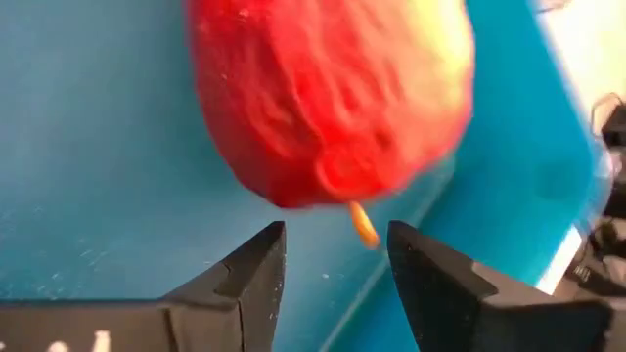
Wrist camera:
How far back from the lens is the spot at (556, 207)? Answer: 6.3 in.
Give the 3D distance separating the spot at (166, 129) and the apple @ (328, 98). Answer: 3.2 in.
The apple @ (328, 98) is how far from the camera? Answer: 2.7 in.
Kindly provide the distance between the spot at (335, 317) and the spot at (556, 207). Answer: 5.1 in.
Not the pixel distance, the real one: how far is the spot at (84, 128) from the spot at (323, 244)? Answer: 4.5 in.
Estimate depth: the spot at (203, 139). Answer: 5.1 in.
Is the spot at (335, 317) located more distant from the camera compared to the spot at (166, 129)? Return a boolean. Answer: True
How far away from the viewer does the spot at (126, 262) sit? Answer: 4.9 in.
